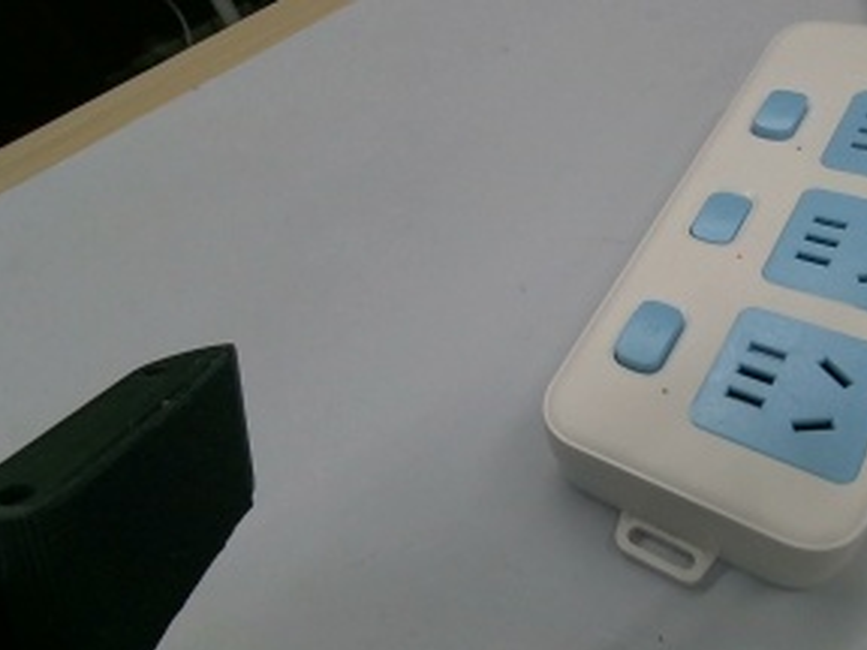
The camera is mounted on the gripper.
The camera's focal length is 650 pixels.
Tell me the width of the switch at pixel column 648, row 332 in the real world.
=> About 1.2 cm across.
What depth does the camera see the strip at pixel column 784, row 284 at?
=> Roughly 15.2 cm.
please estimate depth for the switch at pixel column 648, row 332
=> It's roughly 15.0 cm from the lens.
What is the direct line distance between the strip at pixel column 784, row 284 and the switch at pixel column 648, row 332?
=> 3.4 cm or so.
